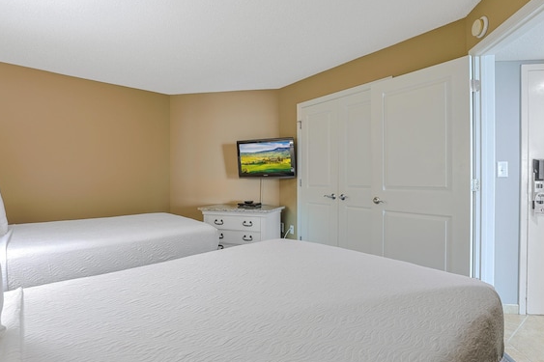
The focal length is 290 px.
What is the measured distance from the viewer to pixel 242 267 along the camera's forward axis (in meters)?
1.34

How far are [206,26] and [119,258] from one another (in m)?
1.90

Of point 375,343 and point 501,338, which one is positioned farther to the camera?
point 501,338

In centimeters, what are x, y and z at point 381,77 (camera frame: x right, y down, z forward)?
(108, -102, 282)

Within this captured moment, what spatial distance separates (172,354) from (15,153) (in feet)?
11.4

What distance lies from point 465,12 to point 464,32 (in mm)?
143

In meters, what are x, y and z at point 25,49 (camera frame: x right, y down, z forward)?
(-2.29, -1.22, 2.64)

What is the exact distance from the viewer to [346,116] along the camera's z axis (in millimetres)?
3174

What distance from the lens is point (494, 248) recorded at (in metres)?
2.31

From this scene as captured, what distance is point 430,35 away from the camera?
2.46m

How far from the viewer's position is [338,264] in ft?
4.50

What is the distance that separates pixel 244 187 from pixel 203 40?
2.14 metres

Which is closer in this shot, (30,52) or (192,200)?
(30,52)

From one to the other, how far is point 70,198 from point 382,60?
3.79m

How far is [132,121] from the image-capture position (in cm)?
389

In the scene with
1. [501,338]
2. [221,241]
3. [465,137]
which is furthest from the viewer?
[221,241]

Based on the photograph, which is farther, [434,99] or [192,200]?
[192,200]

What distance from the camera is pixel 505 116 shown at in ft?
8.03

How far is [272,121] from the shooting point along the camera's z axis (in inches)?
164

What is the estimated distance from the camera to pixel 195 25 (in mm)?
2287

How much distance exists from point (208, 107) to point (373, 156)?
102 inches

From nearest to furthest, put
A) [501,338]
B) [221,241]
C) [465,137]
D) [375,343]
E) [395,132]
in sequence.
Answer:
[375,343] → [501,338] → [465,137] → [395,132] → [221,241]

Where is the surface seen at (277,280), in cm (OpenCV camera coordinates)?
(2, 41, 118)
